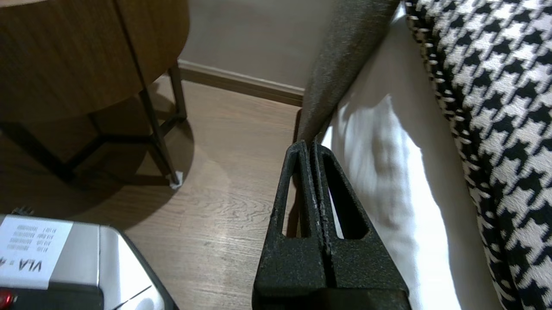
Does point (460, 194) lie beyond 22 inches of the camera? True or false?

false

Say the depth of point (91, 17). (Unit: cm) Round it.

Roughly 29 centimeters.

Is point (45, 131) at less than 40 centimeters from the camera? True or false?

false

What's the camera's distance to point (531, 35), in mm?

Close to 206 millimeters.

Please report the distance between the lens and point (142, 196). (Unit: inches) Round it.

Depth: 29 inches.

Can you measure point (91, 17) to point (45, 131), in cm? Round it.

About 69 centimeters, straight-line.

